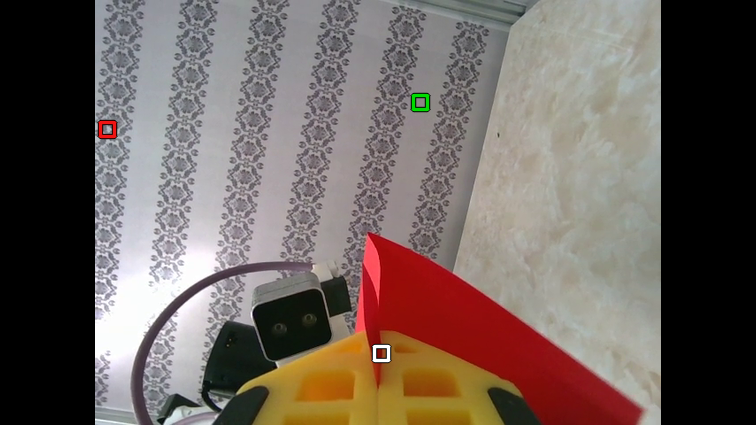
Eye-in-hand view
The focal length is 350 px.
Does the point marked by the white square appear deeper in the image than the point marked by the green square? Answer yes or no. no
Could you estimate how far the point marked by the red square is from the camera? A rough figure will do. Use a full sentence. The camera is separated from the point marked by the red square by 28 inches.
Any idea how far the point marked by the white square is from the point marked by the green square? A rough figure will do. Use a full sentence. The 3D distance between the point marked by the white square and the point marked by the green square comes to 27 inches.
